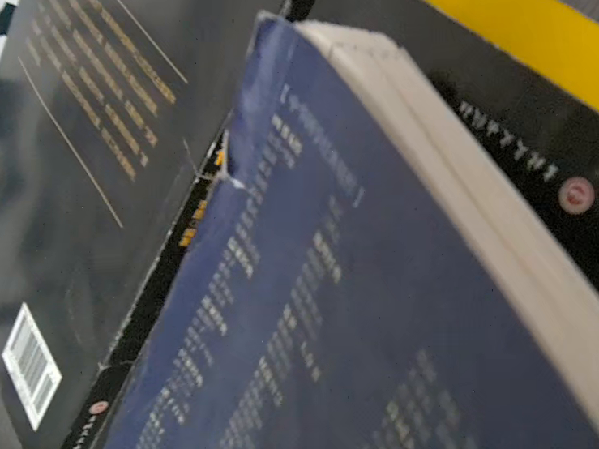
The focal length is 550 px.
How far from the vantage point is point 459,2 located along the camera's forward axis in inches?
5.21

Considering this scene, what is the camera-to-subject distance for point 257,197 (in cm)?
12.2

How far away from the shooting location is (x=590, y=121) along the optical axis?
0.298 feet

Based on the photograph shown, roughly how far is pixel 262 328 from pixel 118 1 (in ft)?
0.441

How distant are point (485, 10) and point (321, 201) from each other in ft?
0.214

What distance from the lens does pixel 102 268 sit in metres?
0.202

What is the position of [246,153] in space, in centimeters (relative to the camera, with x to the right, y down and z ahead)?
(-1.0, -1.4, 12.4)

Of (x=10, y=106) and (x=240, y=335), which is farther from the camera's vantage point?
(x=10, y=106)

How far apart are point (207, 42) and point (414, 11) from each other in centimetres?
7.0

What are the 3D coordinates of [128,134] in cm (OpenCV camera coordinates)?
(-5.4, -2.7, 19.6)

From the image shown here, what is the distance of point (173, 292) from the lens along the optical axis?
0.152 meters

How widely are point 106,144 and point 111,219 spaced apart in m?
0.025

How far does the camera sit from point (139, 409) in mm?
159

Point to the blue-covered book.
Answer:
[370, 430]

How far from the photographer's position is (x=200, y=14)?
17.2 centimetres

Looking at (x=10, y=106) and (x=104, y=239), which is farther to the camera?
(x=10, y=106)

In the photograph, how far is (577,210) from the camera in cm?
9.1

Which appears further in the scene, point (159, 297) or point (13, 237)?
point (13, 237)
